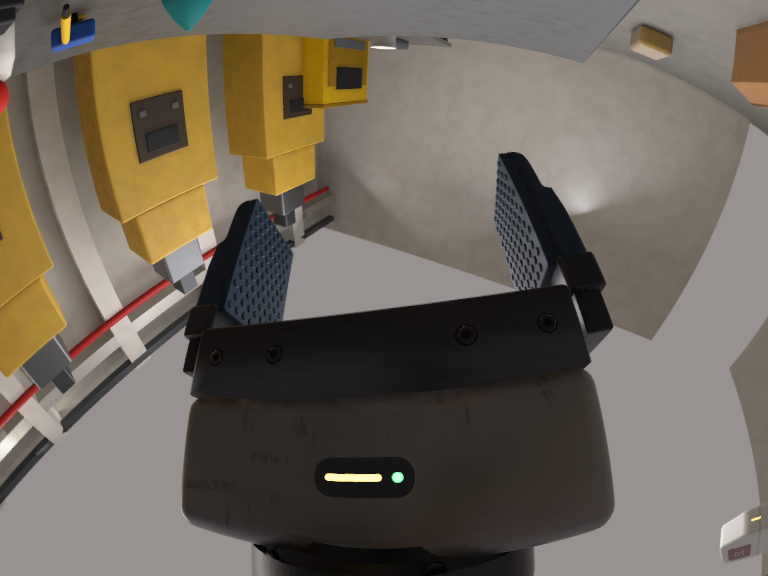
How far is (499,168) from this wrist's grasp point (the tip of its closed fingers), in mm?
50

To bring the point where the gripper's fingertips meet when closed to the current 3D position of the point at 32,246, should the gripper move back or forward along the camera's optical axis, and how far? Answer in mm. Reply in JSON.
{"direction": "forward", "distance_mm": 1050}

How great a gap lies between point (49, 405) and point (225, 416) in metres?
4.450

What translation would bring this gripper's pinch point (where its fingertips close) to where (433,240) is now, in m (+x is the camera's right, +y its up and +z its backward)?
(0.909, 0.838, -5.613)

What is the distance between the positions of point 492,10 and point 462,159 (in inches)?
174.86

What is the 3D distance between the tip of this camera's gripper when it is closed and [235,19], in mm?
1066

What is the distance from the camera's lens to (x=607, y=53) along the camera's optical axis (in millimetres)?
2696

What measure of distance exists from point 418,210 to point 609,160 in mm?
3358

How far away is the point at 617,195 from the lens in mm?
3709

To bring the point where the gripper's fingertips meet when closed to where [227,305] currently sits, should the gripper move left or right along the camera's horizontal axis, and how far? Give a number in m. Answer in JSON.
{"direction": "left", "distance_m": 0.049}

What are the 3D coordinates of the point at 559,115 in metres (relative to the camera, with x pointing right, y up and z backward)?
(2.490, 2.447, -3.569)

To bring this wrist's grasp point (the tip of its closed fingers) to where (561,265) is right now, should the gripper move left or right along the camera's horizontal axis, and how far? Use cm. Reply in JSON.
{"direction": "right", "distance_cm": 4.7}

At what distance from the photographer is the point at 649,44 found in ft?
4.745

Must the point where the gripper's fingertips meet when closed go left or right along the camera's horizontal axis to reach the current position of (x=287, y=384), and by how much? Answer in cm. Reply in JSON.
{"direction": "left", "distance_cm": 2.0}

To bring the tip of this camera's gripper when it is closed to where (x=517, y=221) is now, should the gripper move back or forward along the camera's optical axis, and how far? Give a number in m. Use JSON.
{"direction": "back", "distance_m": 0.031}

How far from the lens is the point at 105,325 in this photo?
8.640ft

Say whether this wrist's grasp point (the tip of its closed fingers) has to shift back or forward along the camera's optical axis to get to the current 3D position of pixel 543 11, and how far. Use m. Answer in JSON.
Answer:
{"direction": "forward", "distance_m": 0.324}

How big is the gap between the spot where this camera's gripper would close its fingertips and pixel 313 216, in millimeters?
6761

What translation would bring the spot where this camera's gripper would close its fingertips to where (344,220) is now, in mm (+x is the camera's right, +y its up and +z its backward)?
(-820, 1369, -6341)

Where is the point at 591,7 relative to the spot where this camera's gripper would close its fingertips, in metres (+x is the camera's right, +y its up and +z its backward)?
(0.384, 0.485, -0.203)
